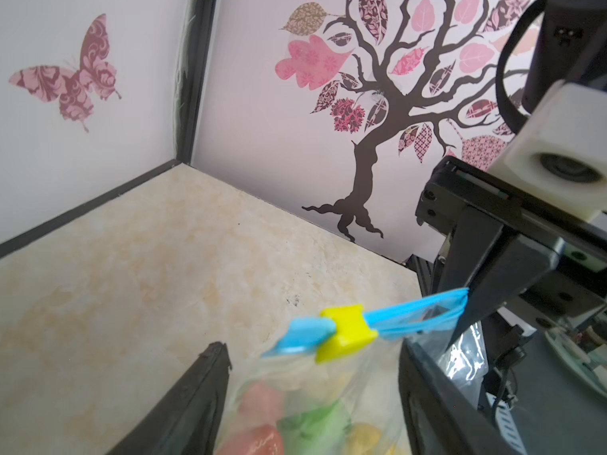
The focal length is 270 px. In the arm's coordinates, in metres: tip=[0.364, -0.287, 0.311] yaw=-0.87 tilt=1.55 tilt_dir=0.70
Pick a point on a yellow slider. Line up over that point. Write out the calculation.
Yellow slider: pixel (346, 333)
Spot straight below the gripper: (308, 358)
Gap right in the picture: about 0.007 m
Gap up in the picture: about -0.003 m
Picture right, in the arm's axes = (cos(yaw), sin(yaw)) = (cos(-0.87), sin(-0.87)) = (0.645, -0.764)
Picture up, in the arm's axes = (-sin(yaw), cos(yaw)) = (0.764, 0.645)
Move = gap right * picture right + gap up * picture up = 0.007 * (0.645, -0.764) + (-0.003) * (0.764, 0.645) = (0.002, -0.007) m
Goal = tip + move = (0.364, -0.287) + (0.002, -0.007) = (0.366, -0.294) m
Distance to move = sqrt(0.002^2 + (-0.007)^2) = 0.007 m
Lined up before the move (within 0.02 m)? 0.007 < 0.02, so yes
